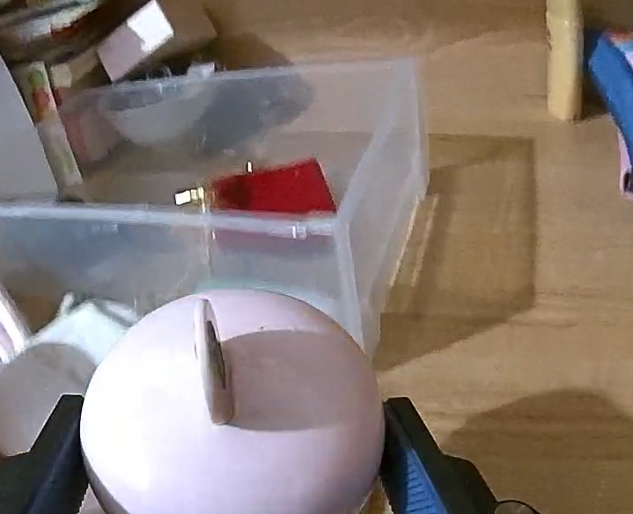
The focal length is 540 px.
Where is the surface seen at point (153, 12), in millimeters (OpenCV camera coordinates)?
(-116, -185, 365)

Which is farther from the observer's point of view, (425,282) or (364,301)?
(425,282)

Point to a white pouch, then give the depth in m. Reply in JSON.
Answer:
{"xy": [56, 367], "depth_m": 0.184}

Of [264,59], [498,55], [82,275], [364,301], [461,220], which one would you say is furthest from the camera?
[264,59]

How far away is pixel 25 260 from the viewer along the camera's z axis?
10.69 inches

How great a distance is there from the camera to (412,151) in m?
0.290

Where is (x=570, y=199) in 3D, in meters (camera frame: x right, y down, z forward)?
(0.153, -0.035, 0.300)

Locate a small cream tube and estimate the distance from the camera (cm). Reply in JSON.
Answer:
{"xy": [563, 50], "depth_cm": 33.8}

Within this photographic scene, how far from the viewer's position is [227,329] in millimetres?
97

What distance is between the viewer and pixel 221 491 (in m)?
0.080

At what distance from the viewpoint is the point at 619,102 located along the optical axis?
0.923ft

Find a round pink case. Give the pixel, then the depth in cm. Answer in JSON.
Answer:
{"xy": [232, 429], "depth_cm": 8.5}

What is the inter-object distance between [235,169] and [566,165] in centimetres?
22.9

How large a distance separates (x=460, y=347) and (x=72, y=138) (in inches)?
13.01

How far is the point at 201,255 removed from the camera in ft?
0.703

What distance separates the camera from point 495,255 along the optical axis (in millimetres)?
272

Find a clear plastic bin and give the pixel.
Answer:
[382, 182]

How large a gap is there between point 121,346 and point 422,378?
0.492ft

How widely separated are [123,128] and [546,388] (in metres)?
0.344

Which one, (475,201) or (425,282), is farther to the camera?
(475,201)

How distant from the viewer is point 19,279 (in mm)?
290
